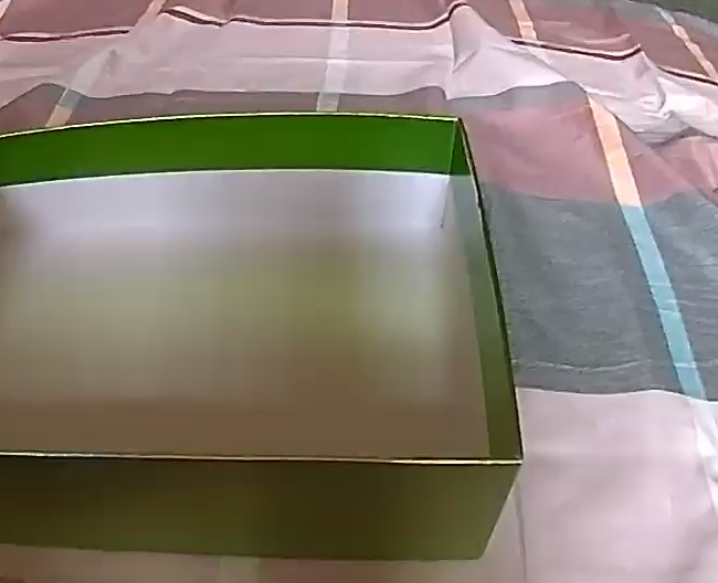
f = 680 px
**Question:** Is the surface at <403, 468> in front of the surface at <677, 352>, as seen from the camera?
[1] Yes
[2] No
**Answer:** 1

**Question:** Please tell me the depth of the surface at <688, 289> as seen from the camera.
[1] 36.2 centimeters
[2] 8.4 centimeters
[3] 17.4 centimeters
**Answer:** 1

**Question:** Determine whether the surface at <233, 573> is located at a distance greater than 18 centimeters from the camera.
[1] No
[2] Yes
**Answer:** 2

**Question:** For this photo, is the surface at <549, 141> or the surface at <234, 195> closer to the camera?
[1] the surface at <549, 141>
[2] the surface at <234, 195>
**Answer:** 2

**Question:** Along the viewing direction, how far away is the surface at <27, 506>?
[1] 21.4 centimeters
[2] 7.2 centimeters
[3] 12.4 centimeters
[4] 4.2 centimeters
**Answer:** 1

